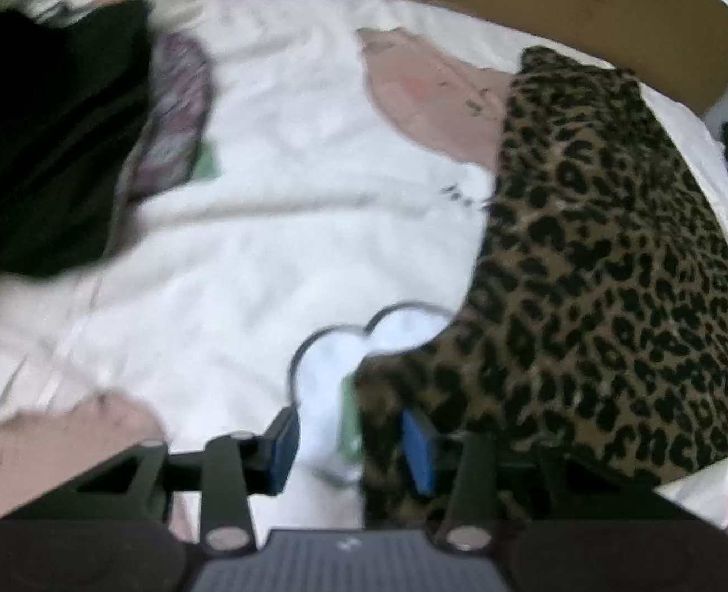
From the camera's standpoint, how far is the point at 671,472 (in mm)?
189

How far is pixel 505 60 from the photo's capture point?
366 mm

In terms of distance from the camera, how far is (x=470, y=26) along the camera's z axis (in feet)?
1.271

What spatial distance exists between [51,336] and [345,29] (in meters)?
0.364

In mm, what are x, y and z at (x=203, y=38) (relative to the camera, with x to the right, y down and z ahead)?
(-148, -244, 316)

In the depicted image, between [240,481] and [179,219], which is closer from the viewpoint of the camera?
[240,481]

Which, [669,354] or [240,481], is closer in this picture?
[240,481]

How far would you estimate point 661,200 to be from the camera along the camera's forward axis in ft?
0.976

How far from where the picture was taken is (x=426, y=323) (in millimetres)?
224

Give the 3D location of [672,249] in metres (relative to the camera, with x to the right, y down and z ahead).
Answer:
(0.244, -0.040, 0.263)

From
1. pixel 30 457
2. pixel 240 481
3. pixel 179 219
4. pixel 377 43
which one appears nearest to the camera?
pixel 240 481

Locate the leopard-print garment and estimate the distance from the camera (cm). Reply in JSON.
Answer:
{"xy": [602, 273], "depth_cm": 25.2}

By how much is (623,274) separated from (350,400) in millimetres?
208

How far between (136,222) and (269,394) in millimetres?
135

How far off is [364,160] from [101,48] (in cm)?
22.7

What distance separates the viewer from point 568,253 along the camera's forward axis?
249 mm

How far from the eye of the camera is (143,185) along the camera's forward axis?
22.9cm

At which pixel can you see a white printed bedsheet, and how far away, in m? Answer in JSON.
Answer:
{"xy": [270, 218], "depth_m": 0.243}

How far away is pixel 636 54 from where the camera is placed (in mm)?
405
